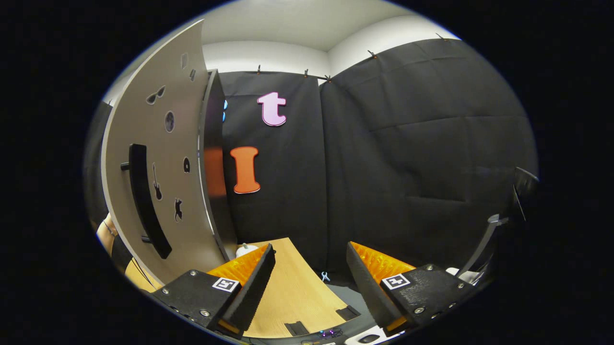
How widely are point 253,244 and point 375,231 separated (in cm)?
80.5

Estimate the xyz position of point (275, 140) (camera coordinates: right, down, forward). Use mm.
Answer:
(-226, -278, 1018)

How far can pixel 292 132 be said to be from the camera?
3.504 ft

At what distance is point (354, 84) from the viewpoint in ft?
2.823

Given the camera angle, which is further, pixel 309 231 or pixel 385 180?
pixel 309 231

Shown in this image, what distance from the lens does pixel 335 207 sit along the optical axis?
114.1cm

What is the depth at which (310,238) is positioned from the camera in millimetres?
1166

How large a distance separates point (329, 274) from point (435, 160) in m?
1.373

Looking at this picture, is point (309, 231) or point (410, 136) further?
point (309, 231)

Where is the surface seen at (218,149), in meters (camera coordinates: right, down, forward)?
(-0.414, -0.139, 0.622)

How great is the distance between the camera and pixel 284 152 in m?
1.050

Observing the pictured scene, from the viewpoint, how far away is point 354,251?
0.119 m

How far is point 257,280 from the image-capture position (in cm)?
8.6

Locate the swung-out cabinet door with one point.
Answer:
[159, 172]

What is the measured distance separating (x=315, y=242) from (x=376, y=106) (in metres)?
1.231

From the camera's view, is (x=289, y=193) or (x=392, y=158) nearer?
(x=392, y=158)

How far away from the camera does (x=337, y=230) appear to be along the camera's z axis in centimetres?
112.5

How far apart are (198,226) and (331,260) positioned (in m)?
1.246
